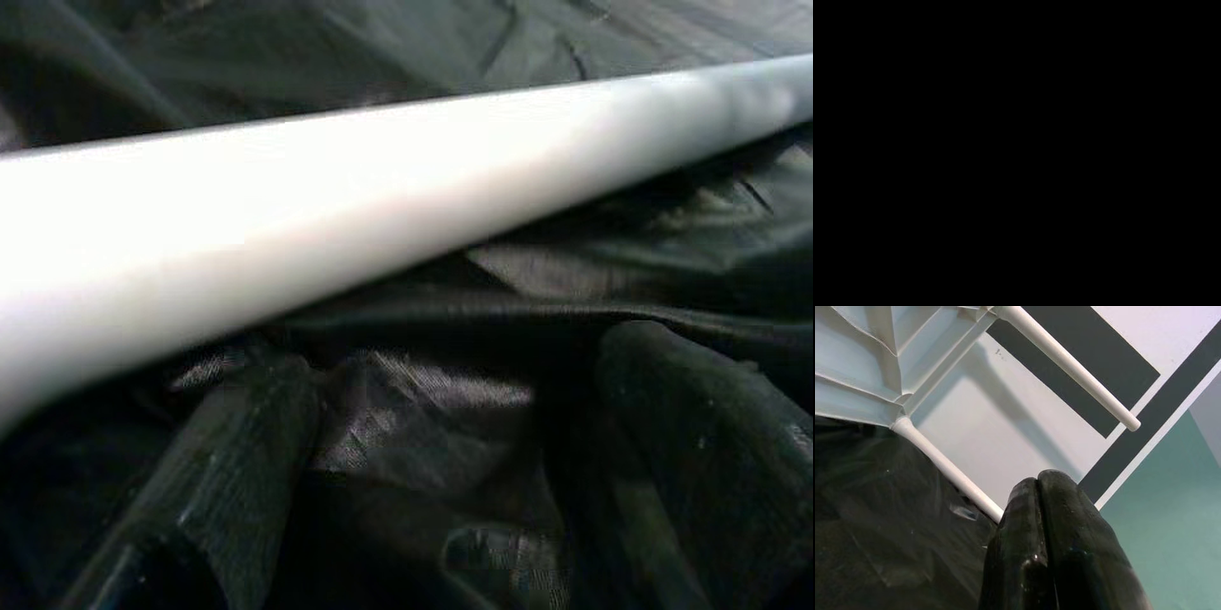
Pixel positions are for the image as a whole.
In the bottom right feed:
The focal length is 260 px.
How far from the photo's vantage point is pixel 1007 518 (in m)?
0.069

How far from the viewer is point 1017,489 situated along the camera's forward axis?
8.3 cm

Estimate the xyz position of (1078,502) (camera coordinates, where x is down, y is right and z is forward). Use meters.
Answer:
(0.013, 0.016, 0.069)

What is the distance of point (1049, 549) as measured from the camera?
2.43 inches

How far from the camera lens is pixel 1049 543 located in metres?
0.062

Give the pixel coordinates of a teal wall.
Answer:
[1171,515]

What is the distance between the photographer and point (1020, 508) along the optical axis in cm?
7.0

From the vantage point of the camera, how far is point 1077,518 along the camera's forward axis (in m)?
0.063

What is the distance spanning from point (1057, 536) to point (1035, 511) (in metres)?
0.011

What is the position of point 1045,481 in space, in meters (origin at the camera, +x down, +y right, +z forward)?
(0.009, 0.009, 0.081)

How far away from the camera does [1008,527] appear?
0.065 meters

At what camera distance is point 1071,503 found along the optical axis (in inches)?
2.68
